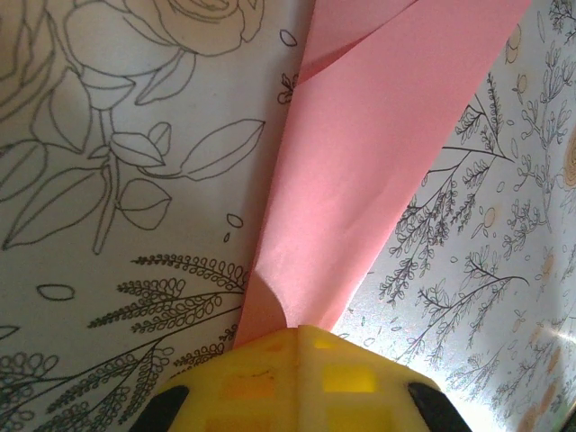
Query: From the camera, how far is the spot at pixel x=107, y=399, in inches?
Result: 2.7 inches.
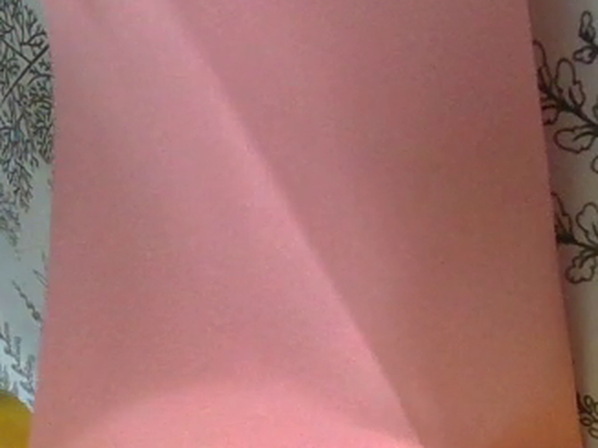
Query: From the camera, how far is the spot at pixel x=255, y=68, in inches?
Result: 3.8 inches.
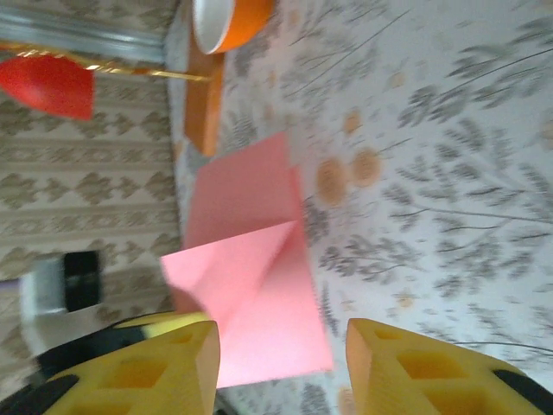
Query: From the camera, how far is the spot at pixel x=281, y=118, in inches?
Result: 13.7 inches.
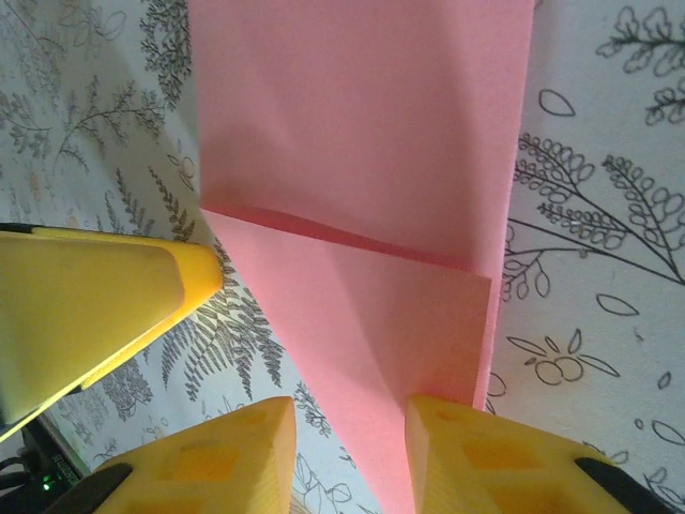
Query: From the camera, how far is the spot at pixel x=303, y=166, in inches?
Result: 4.3 inches.
